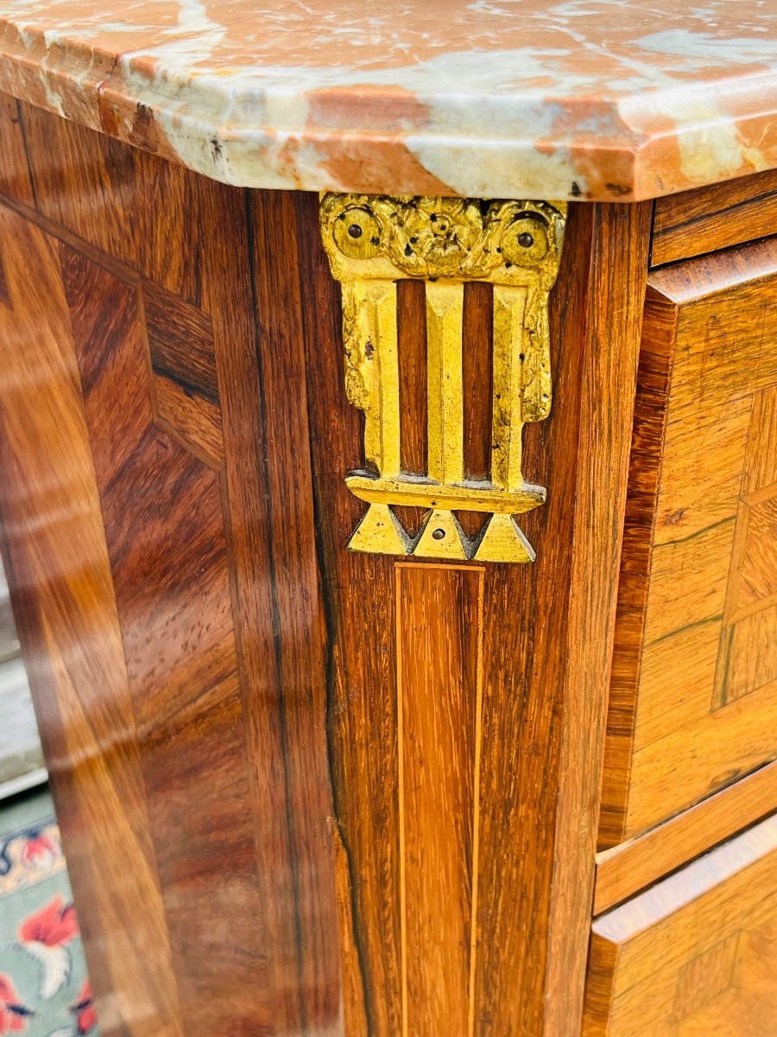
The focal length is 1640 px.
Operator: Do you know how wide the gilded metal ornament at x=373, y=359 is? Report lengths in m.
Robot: In reality, the gilded metal ornament at x=373, y=359 is 0.059 m wide.
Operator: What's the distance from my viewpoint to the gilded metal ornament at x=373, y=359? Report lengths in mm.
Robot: The camera is separated from the gilded metal ornament at x=373, y=359 by 490 mm.
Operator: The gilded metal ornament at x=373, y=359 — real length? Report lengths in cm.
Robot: Based on the photo, the length of the gilded metal ornament at x=373, y=359 is estimated at 10.5 cm.
